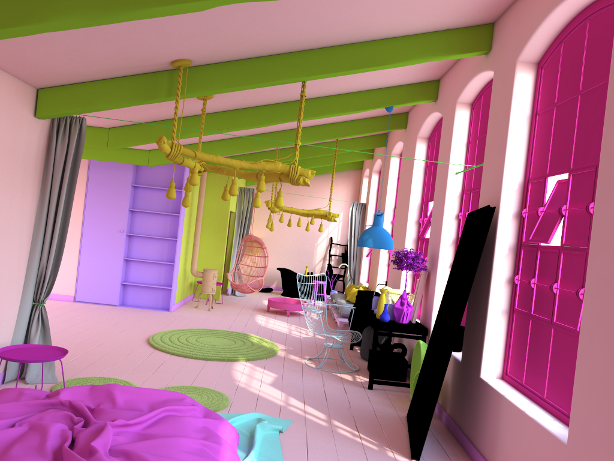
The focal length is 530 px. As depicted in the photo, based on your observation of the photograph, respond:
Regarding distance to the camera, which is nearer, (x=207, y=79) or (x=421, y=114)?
(x=207, y=79)

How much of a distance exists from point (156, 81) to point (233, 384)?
3383mm

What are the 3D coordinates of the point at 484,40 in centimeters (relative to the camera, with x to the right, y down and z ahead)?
(179, -198, 538)

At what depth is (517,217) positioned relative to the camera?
4.72 m

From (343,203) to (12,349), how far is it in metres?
11.6

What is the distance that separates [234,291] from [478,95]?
8.82 metres

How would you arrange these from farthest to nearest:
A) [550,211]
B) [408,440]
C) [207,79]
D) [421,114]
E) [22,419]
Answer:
[421,114], [207,79], [408,440], [550,211], [22,419]

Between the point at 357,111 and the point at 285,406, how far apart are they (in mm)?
4078

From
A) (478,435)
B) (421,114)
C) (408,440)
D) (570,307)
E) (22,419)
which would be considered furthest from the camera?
(421,114)

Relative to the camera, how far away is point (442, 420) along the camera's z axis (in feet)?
18.3

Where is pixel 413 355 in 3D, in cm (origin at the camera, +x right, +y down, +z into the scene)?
(125, 140, 627)

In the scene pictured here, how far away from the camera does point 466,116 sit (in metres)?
6.48

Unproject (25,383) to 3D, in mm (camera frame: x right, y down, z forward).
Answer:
(-2811, 1468, 5309)

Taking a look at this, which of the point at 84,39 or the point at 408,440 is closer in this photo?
the point at 84,39

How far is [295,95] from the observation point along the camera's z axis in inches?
279

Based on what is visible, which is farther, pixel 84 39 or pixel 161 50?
pixel 161 50

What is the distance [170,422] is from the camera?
12.1 ft

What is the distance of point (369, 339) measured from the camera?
26.0ft

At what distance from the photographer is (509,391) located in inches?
171

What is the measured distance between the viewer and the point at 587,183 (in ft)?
12.2

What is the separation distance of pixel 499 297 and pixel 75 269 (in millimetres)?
8152

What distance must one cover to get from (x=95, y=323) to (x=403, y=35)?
630 centimetres

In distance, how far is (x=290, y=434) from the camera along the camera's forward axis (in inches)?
188
